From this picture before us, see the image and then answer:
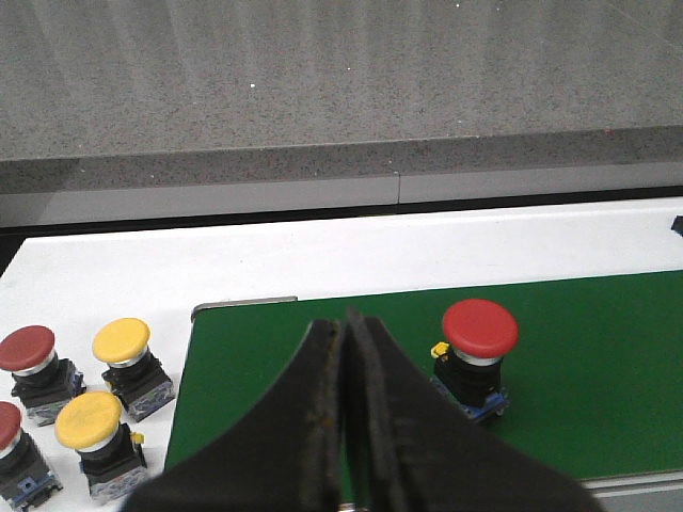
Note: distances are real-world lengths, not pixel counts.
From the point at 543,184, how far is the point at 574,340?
0.262 metres

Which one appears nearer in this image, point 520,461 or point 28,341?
point 520,461

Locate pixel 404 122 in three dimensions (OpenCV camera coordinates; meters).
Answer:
(0.066, -0.116, 0.553)

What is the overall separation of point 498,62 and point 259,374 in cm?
51.0

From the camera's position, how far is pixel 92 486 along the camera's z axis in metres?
0.337

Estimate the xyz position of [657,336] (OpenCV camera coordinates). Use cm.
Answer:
(21.4, 7.1, 35.8)

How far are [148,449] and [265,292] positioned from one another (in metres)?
0.168

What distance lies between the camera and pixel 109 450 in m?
0.326

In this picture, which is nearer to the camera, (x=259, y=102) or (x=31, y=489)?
(x=31, y=489)

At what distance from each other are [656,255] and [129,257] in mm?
530

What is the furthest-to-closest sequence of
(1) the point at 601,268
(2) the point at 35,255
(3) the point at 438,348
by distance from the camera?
(2) the point at 35,255
(1) the point at 601,268
(3) the point at 438,348

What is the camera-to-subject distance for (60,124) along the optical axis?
0.576 m

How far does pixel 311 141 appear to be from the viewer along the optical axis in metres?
0.531

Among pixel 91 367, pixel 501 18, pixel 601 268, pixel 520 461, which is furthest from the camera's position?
pixel 501 18

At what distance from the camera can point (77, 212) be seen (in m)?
0.575

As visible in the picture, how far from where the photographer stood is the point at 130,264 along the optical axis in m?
0.539

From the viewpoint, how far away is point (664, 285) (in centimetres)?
39.4

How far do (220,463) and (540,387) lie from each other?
313mm

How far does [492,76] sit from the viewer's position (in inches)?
24.99

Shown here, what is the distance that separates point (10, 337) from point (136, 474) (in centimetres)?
13.1

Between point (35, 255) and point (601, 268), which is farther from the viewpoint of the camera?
point (35, 255)

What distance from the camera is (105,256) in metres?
0.550

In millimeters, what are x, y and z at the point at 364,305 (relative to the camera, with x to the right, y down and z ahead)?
(16, 55, 392)
